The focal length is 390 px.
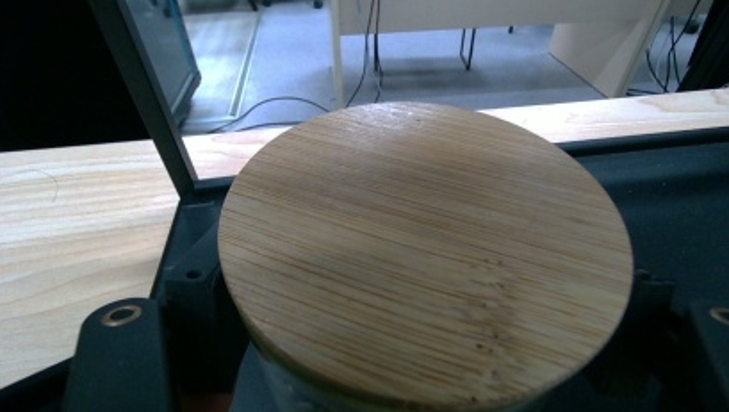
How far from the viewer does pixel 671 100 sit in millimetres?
286

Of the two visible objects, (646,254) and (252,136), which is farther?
(252,136)

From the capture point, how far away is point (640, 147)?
22.0cm

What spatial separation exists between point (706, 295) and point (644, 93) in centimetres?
182.2

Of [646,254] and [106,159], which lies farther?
[106,159]

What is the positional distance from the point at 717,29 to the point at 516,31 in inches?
51.52

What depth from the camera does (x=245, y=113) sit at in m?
1.686

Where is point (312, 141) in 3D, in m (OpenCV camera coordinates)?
(-0.009, -0.012, 0.071)

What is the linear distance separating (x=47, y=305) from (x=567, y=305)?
203 millimetres

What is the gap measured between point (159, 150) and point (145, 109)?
2.1cm

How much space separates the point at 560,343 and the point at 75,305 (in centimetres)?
19.2

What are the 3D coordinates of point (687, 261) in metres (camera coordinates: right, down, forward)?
(0.136, 0.023, 0.164)

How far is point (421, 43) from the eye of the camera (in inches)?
85.41

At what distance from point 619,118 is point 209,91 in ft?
6.174

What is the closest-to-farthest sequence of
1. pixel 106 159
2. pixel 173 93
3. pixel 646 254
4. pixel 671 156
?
pixel 646 254, pixel 671 156, pixel 106 159, pixel 173 93

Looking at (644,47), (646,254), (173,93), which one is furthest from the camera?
(644,47)

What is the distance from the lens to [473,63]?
198.0 cm

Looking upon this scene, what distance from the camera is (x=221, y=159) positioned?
24.0 cm

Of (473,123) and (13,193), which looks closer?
(473,123)

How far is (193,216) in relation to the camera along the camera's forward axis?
187 millimetres

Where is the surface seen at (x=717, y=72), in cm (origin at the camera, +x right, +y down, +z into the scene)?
(101.0, -38.3, 111.4)

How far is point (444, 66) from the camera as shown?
76.93 inches

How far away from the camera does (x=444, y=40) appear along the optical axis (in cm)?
220.6
